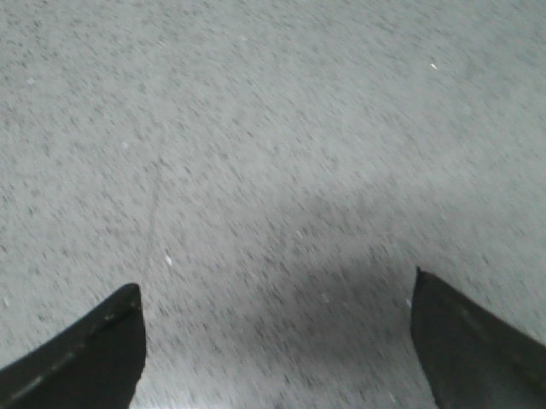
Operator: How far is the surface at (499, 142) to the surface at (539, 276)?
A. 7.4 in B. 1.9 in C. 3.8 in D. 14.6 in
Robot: C.
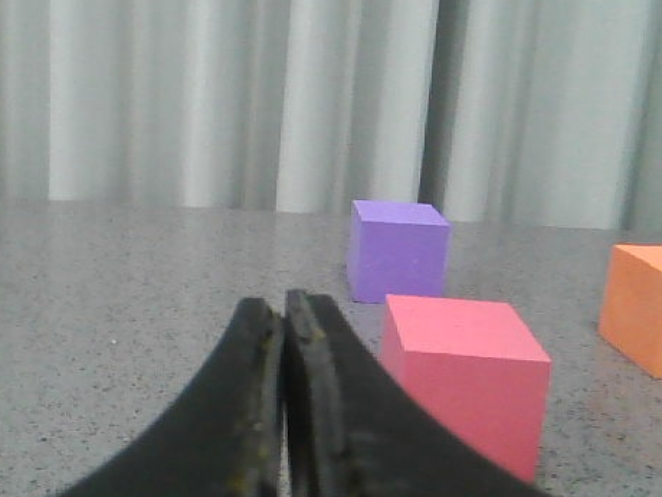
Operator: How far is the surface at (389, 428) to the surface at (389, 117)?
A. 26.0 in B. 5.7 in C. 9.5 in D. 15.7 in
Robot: A.
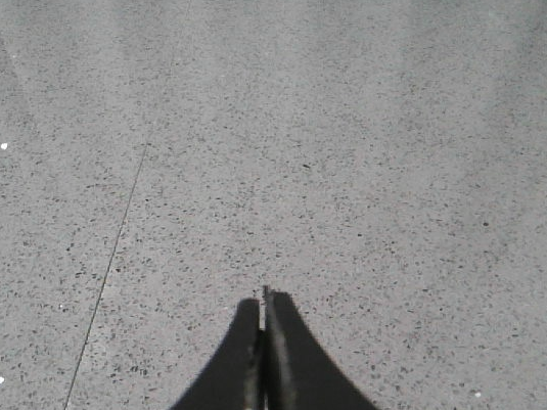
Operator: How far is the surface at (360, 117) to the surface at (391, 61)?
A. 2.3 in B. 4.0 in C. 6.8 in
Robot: B.
